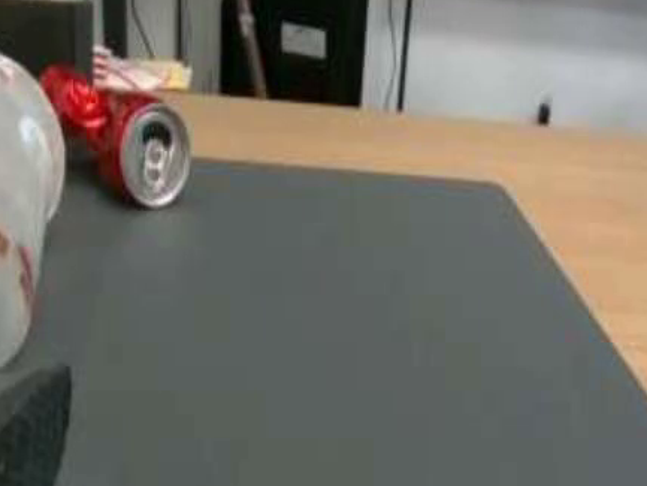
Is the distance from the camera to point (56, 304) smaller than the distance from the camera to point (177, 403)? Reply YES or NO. NO
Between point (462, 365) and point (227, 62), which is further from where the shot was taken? point (227, 62)
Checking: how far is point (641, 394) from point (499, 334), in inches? 2.8
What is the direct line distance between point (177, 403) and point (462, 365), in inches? 5.3
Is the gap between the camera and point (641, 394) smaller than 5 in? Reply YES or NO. NO
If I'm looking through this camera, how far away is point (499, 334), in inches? 14.8
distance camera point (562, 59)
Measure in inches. 116.1
